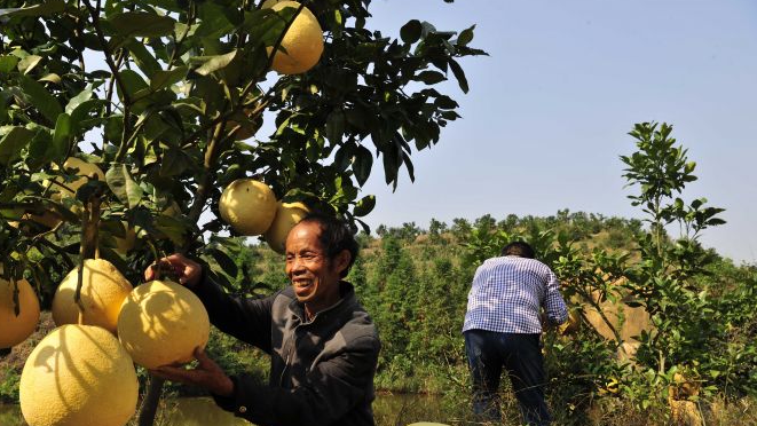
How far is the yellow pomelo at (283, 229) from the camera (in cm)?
203.5
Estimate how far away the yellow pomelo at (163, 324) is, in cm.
116.9
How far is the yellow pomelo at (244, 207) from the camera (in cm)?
195.1
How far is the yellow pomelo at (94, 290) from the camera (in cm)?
121.7
